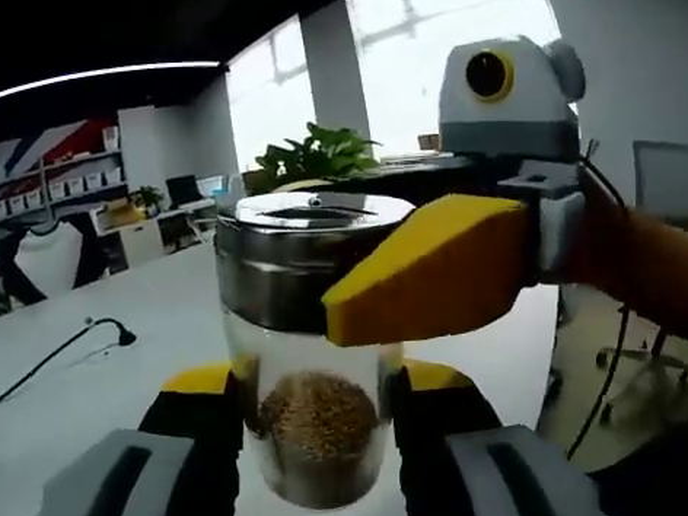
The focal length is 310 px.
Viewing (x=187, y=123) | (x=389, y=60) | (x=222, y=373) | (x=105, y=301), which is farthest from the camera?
(x=187, y=123)

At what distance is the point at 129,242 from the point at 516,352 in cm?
288.5

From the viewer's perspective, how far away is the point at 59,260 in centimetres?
76.2

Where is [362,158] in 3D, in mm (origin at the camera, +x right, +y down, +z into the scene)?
(57, -294, 873)

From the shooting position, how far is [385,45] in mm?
2138

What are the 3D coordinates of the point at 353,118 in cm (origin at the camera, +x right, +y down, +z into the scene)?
(10.1, -126.0, 259.0)

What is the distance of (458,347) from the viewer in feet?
1.23

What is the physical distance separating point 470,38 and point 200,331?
243.6 cm

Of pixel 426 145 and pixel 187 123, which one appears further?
pixel 187 123

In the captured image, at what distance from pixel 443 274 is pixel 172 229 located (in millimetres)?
4039

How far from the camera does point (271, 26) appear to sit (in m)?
2.70

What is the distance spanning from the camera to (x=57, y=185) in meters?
2.97

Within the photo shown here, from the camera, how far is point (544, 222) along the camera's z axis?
69mm

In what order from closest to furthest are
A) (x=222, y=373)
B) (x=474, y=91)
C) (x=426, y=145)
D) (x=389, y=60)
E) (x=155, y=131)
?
1. (x=222, y=373)
2. (x=474, y=91)
3. (x=426, y=145)
4. (x=389, y=60)
5. (x=155, y=131)

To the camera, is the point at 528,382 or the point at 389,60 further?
the point at 389,60

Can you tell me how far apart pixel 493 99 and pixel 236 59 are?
4.39m

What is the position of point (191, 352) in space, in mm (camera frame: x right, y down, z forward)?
(-238, 155, 430)

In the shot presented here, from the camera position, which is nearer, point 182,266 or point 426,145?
point 182,266

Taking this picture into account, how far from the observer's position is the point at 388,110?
2.38 m

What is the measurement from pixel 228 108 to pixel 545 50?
4.58 metres

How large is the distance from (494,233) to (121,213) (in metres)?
3.15

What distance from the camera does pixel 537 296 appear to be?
439 millimetres

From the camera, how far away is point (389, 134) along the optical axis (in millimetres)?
2469
